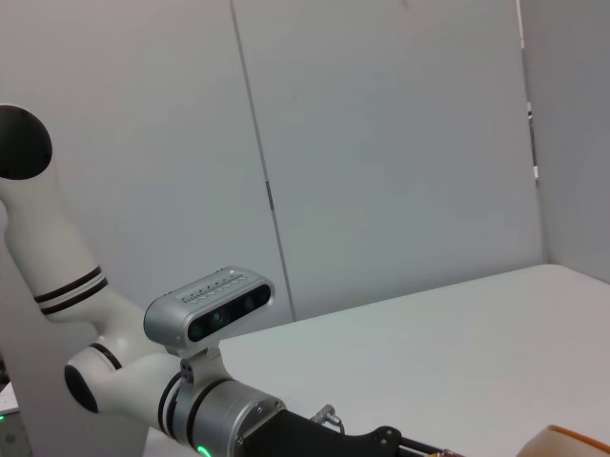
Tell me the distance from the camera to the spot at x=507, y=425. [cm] 50.8 cm
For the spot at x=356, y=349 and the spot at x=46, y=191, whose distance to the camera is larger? the spot at x=356, y=349
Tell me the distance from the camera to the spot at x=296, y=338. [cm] 79.4 cm
